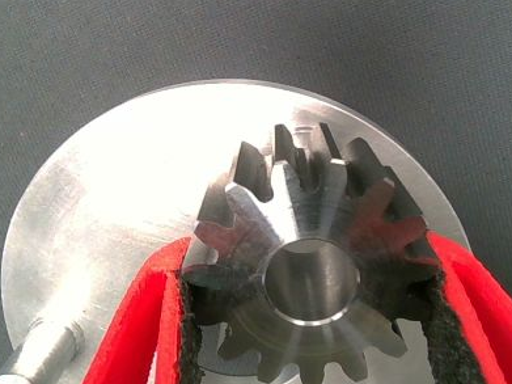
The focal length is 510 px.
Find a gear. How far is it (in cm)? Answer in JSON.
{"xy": [314, 230], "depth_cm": 7.9}
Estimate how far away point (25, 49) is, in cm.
13.6
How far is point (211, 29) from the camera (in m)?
0.133
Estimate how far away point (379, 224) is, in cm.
7.9
